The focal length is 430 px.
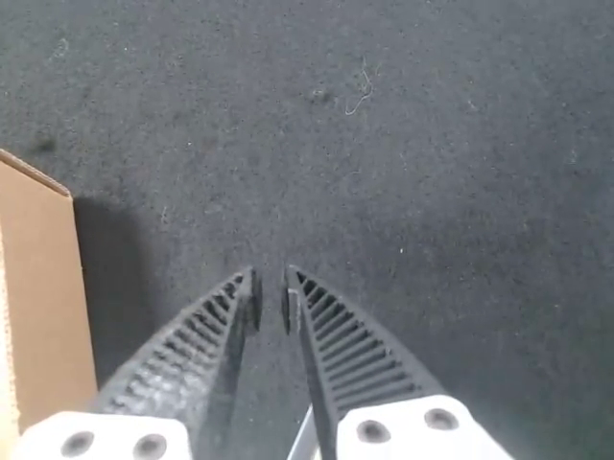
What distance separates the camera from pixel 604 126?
0.181 m

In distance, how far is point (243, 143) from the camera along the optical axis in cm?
20.2

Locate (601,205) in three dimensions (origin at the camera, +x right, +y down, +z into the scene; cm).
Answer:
(11.9, -0.8, 17.3)

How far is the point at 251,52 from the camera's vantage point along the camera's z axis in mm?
214

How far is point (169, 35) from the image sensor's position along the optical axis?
0.224m

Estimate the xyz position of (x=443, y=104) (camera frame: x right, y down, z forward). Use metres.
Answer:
(0.063, -0.053, 0.193)

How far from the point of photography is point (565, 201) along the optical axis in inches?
6.89

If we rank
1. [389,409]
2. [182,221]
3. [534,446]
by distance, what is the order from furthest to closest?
[182,221] → [534,446] → [389,409]

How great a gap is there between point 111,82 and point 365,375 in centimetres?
19.8

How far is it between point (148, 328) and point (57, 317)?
0.035 meters

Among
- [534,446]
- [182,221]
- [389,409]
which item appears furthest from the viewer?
[182,221]

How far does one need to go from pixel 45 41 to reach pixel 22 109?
4.1cm

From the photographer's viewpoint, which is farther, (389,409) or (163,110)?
(163,110)

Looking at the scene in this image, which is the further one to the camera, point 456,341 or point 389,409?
point 456,341

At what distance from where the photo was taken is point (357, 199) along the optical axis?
0.613ft

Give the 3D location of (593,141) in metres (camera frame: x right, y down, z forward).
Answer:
(0.120, -0.034, 0.180)

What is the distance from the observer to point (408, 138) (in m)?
0.191

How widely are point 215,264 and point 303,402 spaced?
67 millimetres

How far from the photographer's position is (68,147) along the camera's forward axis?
0.213 meters

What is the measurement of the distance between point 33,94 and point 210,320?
0.189 m

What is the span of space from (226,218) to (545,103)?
0.146m

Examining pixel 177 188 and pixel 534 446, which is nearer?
pixel 534 446

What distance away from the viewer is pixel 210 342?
100 millimetres
